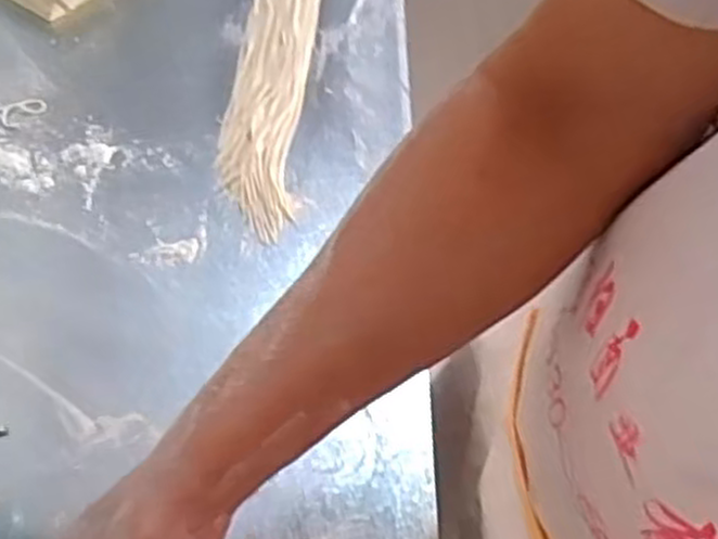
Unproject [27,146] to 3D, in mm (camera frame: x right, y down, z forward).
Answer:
(-322, -119, 766)

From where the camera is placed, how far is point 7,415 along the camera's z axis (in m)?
0.62

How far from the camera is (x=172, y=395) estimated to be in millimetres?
650

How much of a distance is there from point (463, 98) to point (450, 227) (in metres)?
0.06

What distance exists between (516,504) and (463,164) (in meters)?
0.24

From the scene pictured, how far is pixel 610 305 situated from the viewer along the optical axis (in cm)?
38.5

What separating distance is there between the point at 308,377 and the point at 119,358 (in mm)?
305

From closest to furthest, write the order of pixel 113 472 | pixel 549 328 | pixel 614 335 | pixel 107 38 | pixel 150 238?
1. pixel 614 335
2. pixel 549 328
3. pixel 113 472
4. pixel 150 238
5. pixel 107 38

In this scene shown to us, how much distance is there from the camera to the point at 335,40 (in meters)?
0.92

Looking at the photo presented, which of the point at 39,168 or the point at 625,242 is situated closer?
the point at 625,242

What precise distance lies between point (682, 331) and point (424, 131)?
0.457 feet

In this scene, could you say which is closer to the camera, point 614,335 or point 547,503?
point 614,335

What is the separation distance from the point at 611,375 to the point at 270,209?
1.485 feet

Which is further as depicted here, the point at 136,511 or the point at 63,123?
the point at 63,123

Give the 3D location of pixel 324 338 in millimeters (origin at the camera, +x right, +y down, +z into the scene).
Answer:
(-18, 32, 405)

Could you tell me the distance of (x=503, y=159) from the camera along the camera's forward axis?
1.275 ft

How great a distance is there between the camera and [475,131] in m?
0.39

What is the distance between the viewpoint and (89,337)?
0.67 m

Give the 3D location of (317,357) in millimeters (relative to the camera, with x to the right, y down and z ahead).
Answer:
(-22, 41, 408)

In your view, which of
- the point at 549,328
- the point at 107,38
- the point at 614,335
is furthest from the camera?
the point at 107,38

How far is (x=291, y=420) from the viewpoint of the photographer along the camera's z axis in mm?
416

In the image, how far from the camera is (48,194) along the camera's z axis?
2.424 ft

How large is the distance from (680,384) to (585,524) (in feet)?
0.50
